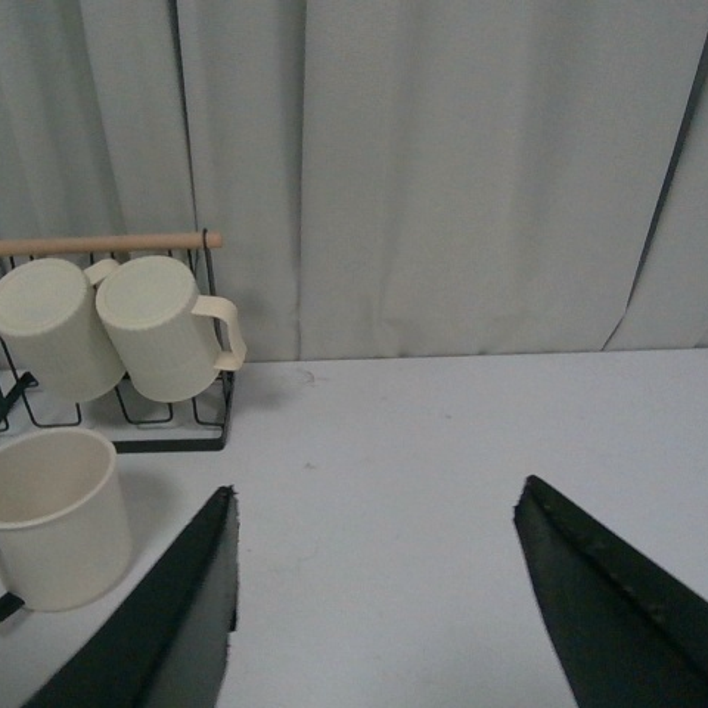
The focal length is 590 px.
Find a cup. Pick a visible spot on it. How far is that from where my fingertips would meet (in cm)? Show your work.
Where the fingertips would meet: at (349, 493), depth ≈ 10.0 cm
Cup: at (42, 500), depth ≈ 42.1 cm
Ahead = object depth − fingertip depth = 42.1 − 10.0 = 32.1 cm
Right of the fingertips ≈ -19.6 cm
Down from the fingertips ≈ 7.8 cm
Straight-line distance = √(ahead² + right² + down²) = √(32.1² + (-19.6)² + 7.8²) = 38.4 cm
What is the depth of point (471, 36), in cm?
45.3
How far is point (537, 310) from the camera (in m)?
0.606
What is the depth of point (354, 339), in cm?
63.0
